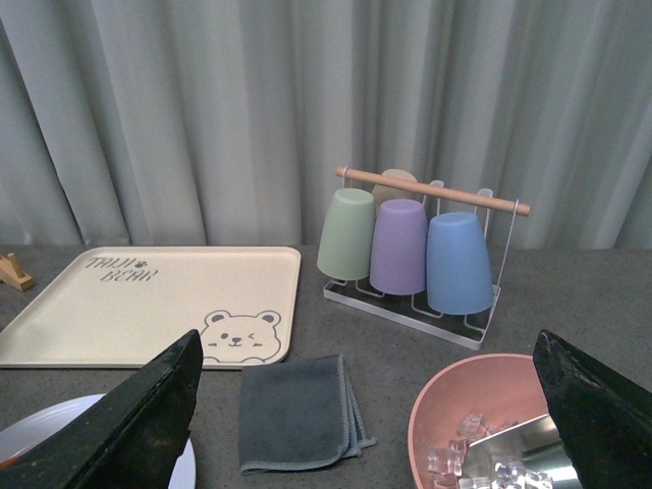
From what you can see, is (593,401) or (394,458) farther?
(394,458)

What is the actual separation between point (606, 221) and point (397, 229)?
46.4 centimetres

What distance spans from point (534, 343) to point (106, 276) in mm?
652

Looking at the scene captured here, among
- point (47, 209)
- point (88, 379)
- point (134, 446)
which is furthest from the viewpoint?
point (47, 209)

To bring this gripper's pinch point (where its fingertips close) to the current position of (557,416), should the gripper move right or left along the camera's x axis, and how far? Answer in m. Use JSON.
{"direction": "right", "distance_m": 0.045}

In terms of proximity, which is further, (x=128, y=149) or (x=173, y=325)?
(x=128, y=149)

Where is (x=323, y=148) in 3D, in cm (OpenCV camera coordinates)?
(-0.5, -16.7, 67.0)

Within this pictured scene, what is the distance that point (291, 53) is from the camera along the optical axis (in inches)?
23.72

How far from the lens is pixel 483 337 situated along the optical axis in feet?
1.693

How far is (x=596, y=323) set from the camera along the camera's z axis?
1.828 feet

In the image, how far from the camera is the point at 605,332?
54.1 centimetres

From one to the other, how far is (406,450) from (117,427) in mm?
386

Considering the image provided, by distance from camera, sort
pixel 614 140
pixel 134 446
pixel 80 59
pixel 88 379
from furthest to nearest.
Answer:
pixel 614 140 > pixel 80 59 > pixel 88 379 > pixel 134 446

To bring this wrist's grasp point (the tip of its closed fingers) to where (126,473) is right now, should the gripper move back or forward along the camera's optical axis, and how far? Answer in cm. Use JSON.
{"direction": "back", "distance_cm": 3.1}

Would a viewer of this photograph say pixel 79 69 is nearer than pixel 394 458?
No

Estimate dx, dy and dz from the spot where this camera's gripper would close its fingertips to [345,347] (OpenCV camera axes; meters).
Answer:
(0.017, 0.104, 0.422)

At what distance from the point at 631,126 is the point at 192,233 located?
29.52 inches

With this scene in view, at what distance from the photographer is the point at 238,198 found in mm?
704

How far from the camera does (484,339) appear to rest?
531 mm

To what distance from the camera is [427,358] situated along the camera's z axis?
1.657 feet

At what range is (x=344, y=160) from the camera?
670 millimetres

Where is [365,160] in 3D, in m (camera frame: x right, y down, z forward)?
(0.066, -0.152, 0.695)

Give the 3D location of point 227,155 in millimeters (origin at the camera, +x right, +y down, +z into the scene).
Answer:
(-161, -154, 661)

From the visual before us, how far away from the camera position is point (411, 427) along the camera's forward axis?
0.308m

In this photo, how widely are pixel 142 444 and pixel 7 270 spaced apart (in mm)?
731

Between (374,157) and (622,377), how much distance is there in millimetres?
652

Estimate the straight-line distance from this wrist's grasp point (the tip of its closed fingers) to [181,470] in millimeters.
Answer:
338
